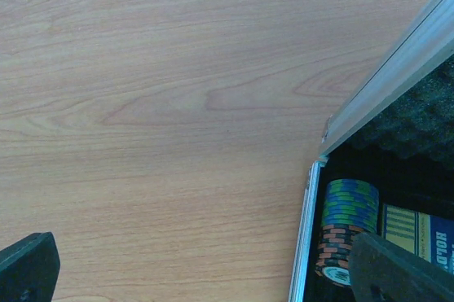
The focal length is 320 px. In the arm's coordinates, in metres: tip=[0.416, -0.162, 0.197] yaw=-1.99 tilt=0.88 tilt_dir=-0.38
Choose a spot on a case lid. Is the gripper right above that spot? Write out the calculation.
Case lid: at (435, 35)
Going straight down, the gripper lands at: (213, 276)
Offset right in the image ≈ 0.086 m
Offset up in the image ≈ 0.075 m
Image right, in the arm's axes = (cos(yaw), sin(yaw)) = (cos(-1.99), sin(-1.99)) = (-0.407, -0.913)
Image up, in the arm's axes = (-sin(yaw), cos(yaw)) = (0.913, -0.407)
Move = offset right × image right + offset up × image up = 0.086 × (-0.407, -0.913) + 0.075 × (0.913, -0.407) = (0.033, -0.109) m
New position = tip + move = (0.416, -0.162) + (0.033, -0.109) = (0.449, -0.271) m
Distance to move = √(0.033² + (-0.109)²) = 0.114 m
Lined up (within 0.02 m)? 0.114 ≥ 0.02, so no
